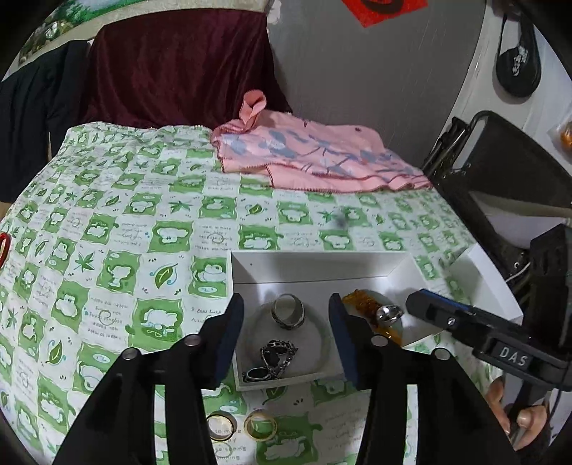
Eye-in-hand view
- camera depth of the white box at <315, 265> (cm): 19.0
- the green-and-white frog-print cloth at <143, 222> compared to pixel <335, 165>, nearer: green-and-white frog-print cloth at <143, 222>
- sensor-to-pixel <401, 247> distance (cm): 29.0
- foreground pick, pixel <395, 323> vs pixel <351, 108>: pixel <395, 323>
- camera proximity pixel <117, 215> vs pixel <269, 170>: pixel <117, 215>
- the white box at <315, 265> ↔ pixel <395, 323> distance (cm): 10.4
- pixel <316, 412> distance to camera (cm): 12.7
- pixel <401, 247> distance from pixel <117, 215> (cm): 37.7
